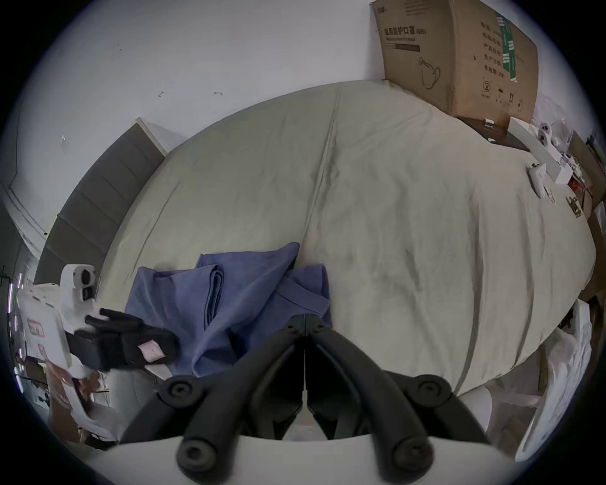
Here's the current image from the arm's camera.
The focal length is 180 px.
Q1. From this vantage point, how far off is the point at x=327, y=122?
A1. ~40.7 cm

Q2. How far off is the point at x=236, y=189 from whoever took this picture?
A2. ~34.7 cm

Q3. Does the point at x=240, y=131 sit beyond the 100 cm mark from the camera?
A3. no

